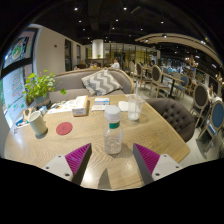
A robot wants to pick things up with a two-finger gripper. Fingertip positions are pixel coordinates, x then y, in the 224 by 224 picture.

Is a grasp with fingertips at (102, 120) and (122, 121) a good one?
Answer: Yes

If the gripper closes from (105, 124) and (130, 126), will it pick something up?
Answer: No

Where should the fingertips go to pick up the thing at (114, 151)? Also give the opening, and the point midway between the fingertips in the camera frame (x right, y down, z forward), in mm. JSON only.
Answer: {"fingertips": [[100, 119], [124, 120]], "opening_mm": 62, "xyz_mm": [1, 21, 221]}

